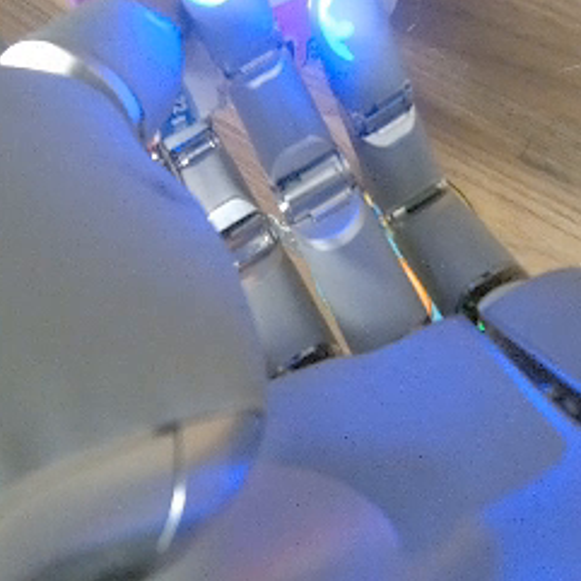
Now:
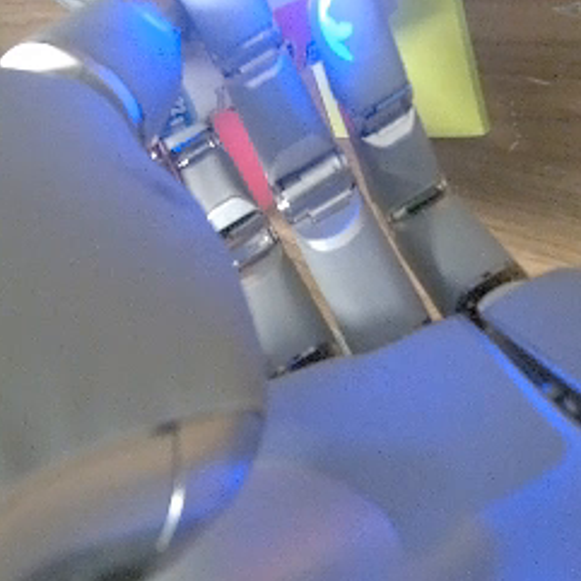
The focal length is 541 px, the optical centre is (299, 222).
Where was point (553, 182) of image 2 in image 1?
[434, 63]
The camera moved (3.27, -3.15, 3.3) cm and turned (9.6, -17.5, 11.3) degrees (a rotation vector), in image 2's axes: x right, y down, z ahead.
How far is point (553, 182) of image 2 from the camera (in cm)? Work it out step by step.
Same point in image 1: (434, 63)
Lens distortion: small, but non-square pixels can throw off triangulation
Depth ≈ 19.2 cm
